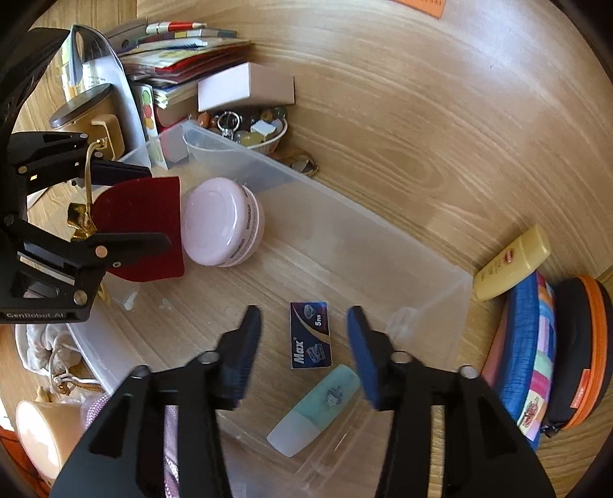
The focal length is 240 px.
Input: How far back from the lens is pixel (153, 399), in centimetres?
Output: 5.7 cm
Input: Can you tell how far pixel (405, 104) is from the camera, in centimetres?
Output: 16.6 cm
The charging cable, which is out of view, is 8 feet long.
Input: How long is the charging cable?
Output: The charging cable is 8 feet long.
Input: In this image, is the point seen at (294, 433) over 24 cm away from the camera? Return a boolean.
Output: false
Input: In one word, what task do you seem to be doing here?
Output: Sorting
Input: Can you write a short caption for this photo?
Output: Robot grippers work around a clear plastic bin of small items on a wooden surface.
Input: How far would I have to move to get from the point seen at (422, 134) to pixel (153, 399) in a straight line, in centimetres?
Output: 25.5 cm
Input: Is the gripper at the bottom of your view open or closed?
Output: It's open.
